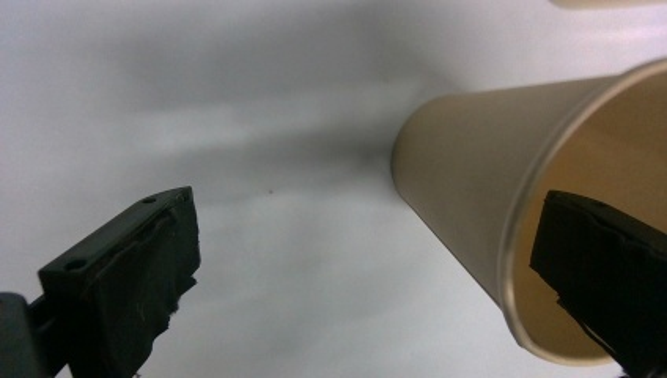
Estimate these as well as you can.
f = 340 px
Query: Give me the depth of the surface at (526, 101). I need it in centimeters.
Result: about 8 cm
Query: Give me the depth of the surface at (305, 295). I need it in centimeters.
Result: about 15 cm
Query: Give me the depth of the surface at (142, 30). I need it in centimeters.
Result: about 11 cm
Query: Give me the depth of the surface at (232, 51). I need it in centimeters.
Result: about 12 cm
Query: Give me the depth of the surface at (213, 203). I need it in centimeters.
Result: about 13 cm
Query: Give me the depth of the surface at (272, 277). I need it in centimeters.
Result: about 15 cm
